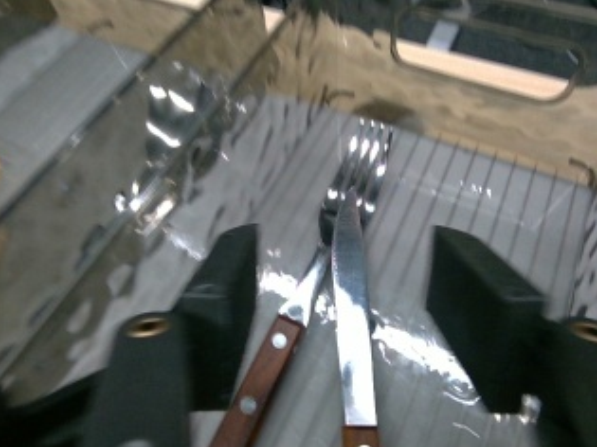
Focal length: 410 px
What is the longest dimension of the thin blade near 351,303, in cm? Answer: 10.2 centimetres
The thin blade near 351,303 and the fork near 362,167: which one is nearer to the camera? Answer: the thin blade
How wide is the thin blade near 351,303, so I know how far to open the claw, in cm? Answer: 1.4 centimetres
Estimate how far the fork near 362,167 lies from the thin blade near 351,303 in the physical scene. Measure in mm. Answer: 77 millimetres
